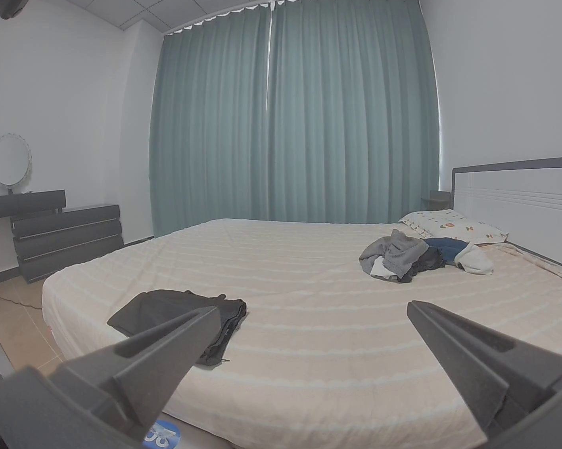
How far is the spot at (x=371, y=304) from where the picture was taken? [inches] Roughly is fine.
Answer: 20 inches
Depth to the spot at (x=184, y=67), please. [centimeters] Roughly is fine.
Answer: 206 centimeters
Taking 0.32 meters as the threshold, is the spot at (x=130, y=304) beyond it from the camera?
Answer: yes
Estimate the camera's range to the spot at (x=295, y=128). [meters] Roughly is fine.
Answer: 1.85 meters
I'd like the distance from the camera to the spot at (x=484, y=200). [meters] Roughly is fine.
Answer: 0.89 meters
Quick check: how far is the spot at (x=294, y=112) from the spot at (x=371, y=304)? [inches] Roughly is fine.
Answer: 73 inches
